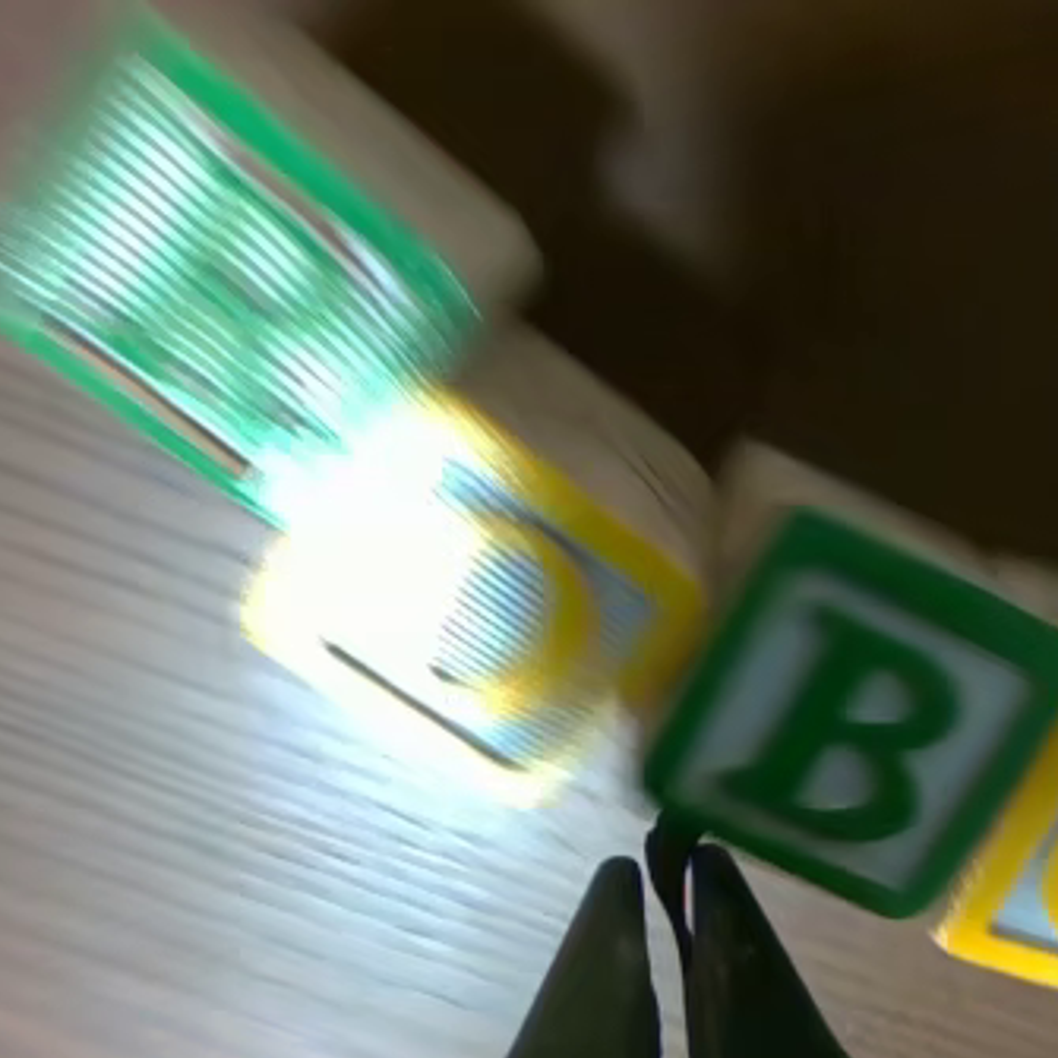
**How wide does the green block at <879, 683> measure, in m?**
Roughly 0.030 m.

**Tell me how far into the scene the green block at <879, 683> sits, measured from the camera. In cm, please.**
Looks like 8.7 cm.

